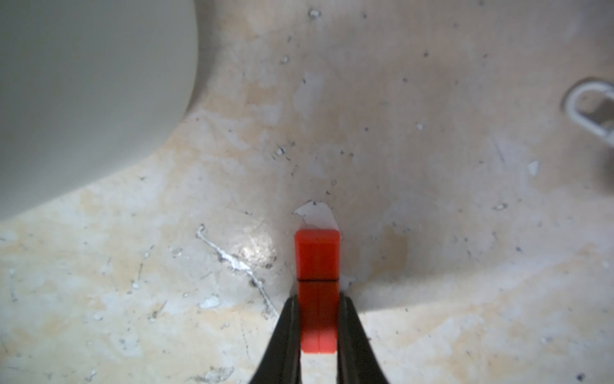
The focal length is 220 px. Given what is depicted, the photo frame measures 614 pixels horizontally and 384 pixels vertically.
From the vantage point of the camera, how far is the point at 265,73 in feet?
0.223

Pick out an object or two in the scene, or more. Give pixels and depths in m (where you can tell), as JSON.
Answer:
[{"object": "red usb flash drive", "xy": [317, 260], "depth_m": 0.079}, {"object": "white clip", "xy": [591, 109]}]

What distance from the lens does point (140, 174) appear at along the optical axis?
7.8 centimetres

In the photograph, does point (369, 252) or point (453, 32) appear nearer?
point (453, 32)

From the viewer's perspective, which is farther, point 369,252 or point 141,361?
point 141,361

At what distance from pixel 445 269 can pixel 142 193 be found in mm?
122

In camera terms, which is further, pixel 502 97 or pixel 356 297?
pixel 356 297

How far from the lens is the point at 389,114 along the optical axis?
71 millimetres

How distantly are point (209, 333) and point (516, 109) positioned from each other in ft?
0.486

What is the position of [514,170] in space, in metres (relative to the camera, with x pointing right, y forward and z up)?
(0.072, 0.076, 0.006)

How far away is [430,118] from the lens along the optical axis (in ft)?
0.235

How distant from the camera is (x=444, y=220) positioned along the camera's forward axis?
0.082 meters

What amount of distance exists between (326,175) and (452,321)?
0.086 meters

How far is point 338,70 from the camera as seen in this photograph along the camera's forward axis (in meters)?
0.068

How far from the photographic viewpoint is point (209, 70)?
0.067 m

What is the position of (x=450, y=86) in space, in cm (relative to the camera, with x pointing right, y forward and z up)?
(4.4, 6.9, 3.0)

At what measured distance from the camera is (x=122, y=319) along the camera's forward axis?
3.94 inches

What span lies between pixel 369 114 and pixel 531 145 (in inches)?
2.23
